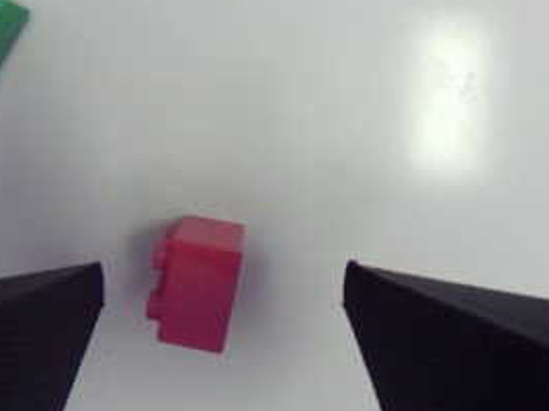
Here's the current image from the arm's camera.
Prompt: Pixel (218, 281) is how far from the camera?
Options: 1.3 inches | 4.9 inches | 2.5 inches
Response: 4.9 inches

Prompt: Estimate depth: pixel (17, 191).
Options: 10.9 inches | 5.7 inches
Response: 5.7 inches

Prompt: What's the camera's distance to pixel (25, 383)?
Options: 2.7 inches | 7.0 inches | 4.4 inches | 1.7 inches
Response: 2.7 inches

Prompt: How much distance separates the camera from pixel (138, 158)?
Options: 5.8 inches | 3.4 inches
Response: 5.8 inches

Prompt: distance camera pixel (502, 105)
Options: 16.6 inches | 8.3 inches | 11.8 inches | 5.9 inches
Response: 5.9 inches

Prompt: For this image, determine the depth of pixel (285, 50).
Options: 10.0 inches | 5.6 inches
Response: 5.6 inches

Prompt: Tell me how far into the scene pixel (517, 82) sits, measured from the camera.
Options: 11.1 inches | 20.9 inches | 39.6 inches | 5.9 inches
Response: 5.9 inches

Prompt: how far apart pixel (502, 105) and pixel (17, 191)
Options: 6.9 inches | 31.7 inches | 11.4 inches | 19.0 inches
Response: 6.9 inches

